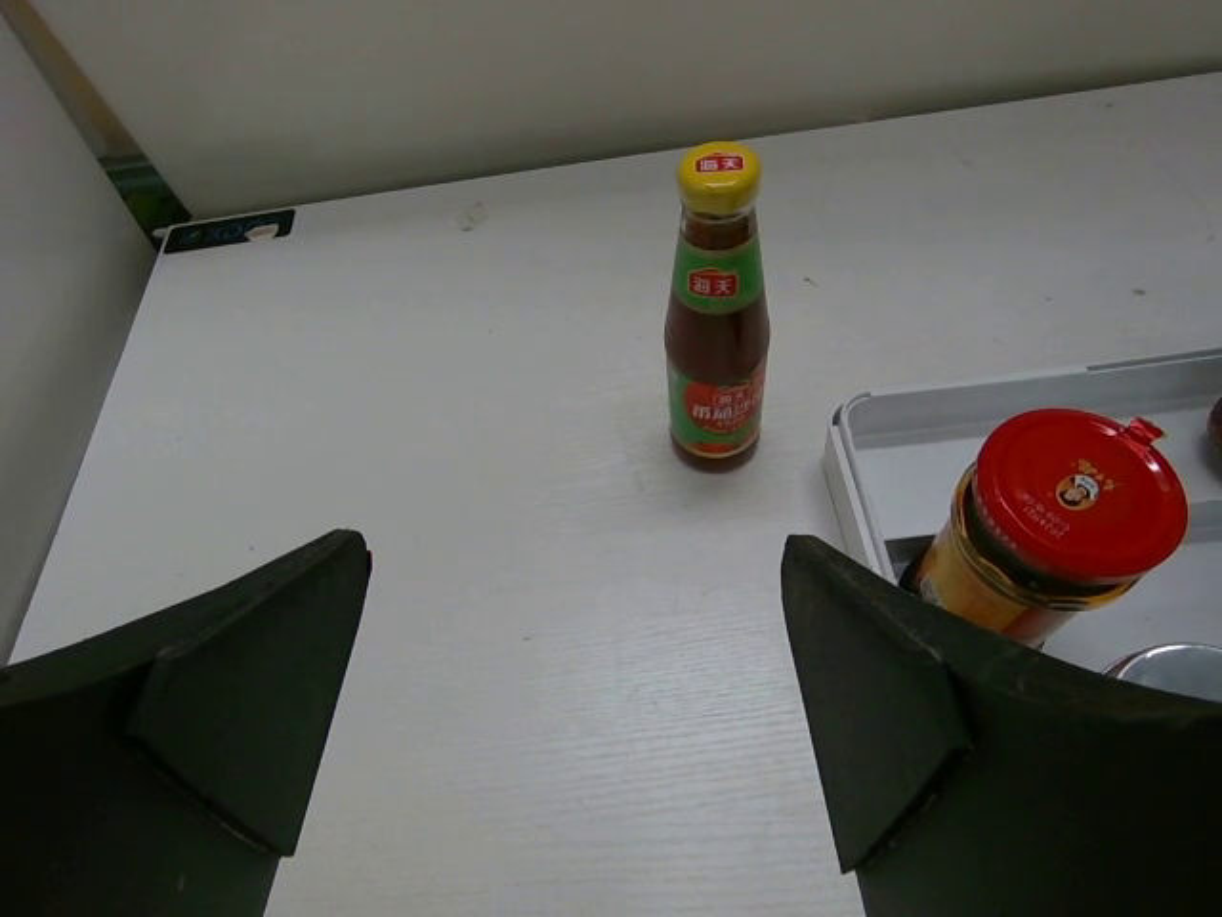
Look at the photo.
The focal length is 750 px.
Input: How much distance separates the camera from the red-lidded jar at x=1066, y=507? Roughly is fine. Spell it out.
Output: twenty-five centimetres
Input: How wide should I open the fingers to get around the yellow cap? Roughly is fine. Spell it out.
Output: three centimetres
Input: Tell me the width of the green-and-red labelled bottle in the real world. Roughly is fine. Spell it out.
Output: four centimetres
